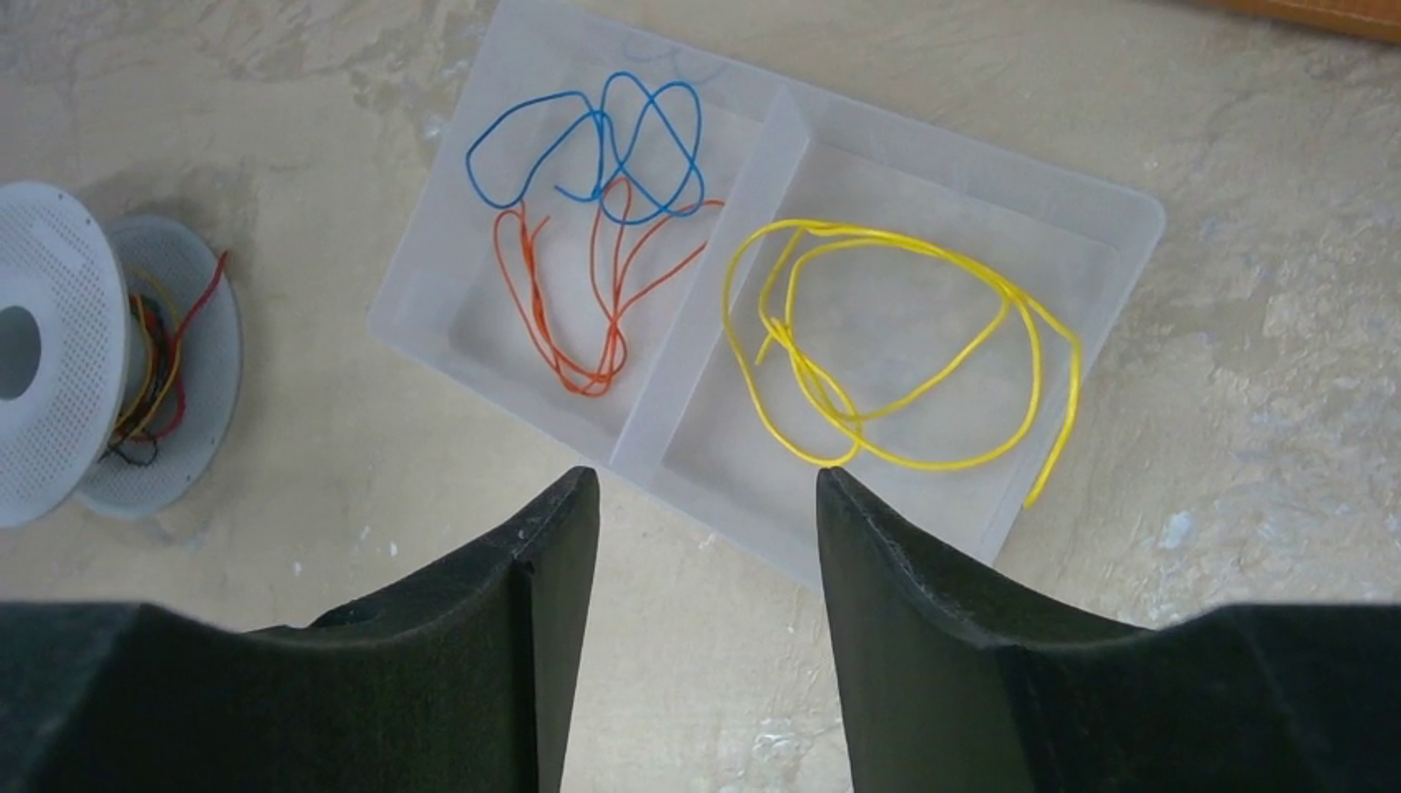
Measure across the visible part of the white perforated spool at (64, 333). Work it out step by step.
Real size ~ 17.1 cm
Endpoints: (64, 194), (64, 499)
Size in pixels = 499 - 194 = 305 px
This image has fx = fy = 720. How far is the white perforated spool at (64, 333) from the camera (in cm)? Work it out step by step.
Distance = focal length * real size / size in pixels = 720 * 17.1 / 305 = 40.4 cm
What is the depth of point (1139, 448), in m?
0.279
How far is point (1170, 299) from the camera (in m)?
0.278
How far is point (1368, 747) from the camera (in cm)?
3.0
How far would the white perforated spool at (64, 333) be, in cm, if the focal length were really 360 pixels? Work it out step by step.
Distance = focal length * real size / size in pixels = 360 * 17.1 / 305 = 20.2 cm
